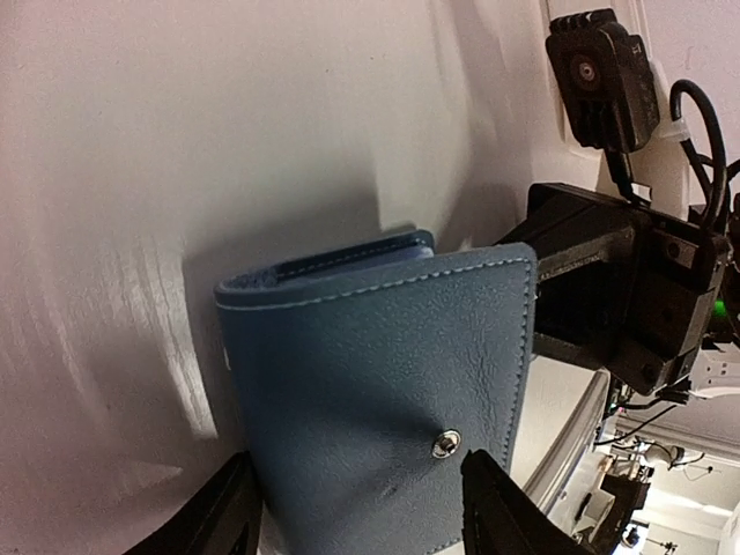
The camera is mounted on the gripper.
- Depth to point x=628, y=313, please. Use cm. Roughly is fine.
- 13 cm
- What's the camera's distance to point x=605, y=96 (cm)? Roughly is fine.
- 12 cm
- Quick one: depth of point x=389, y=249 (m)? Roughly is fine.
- 0.11 m
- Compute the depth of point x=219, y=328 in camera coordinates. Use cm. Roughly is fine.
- 9 cm
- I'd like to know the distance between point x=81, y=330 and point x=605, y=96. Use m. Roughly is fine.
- 0.17 m
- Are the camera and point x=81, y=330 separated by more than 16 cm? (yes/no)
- no
